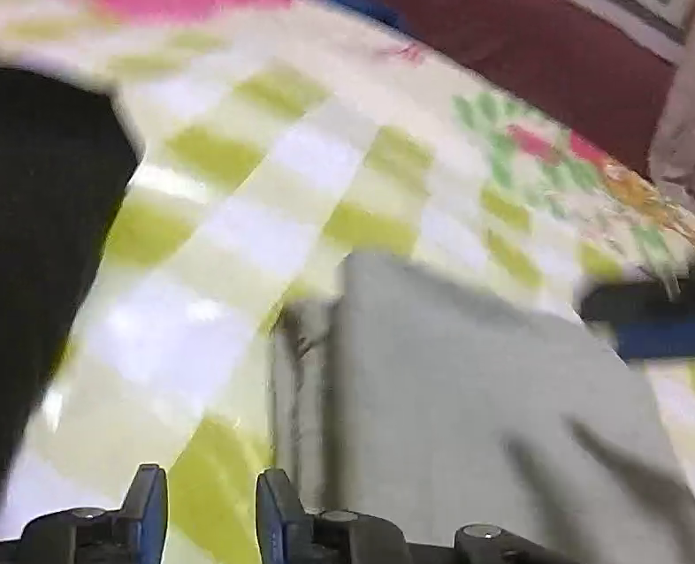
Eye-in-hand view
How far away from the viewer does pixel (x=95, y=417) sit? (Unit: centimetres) approx. 21.7 cm
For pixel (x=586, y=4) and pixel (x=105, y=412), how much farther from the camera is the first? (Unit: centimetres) approx. 184.7 cm
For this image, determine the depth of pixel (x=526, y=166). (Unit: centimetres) approx. 80.5 cm
